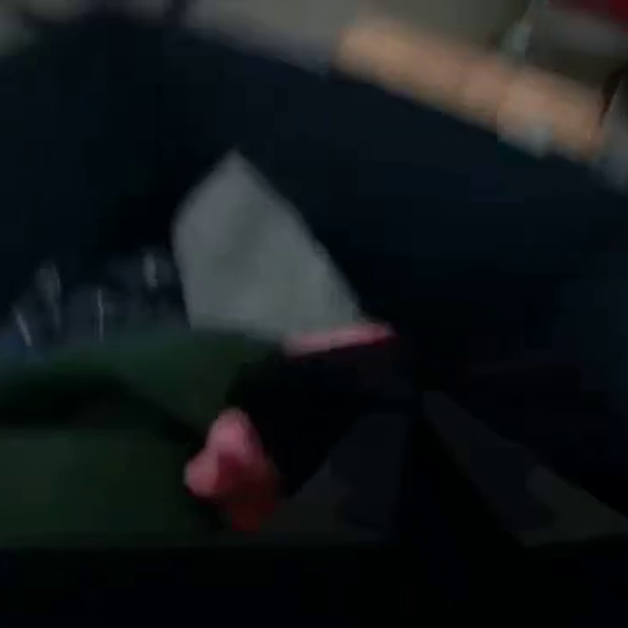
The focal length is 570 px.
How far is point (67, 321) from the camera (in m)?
0.25
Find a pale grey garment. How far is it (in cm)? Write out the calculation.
Position in the image: (266, 288)
Edge pixels: (188, 317), (306, 229)
Size in pixels = sqrt((306 - 188)^2 + (317 - 229)^2) = 147 px
True size ≈ 7.5 cm
Distance from the camera = focal length * true size / size in pixels = 570 * 7.5 / 147 = 29.1 cm
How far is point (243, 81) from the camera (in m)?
0.25
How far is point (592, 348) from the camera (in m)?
0.24
